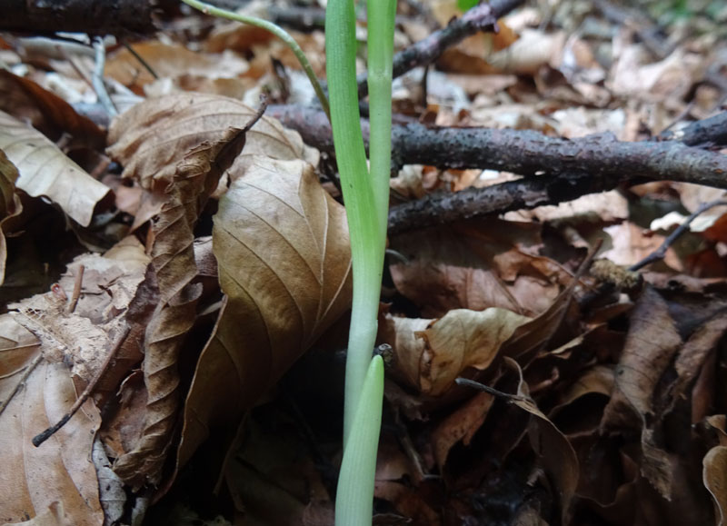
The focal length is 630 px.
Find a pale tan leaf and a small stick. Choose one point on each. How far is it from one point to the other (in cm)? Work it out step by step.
Pale tan leaf: at (268, 288), depth ~ 11.1 cm
Small stick: at (84, 394), depth ~ 10.1 cm
Offset in the image plane ~ 3.3 cm
Depth offset = 11.1 - 10.1 = 1.0 cm
Straight-line distance = sqrt(offset in the image plane**2 + depth offset**2) = sqrt(3.3**2 + 1.0**2) = 3.4 cm
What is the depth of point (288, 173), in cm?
12.2
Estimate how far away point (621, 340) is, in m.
0.14
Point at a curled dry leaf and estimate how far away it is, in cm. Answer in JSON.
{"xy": [174, 301], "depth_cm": 10.4}
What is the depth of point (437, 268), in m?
0.16
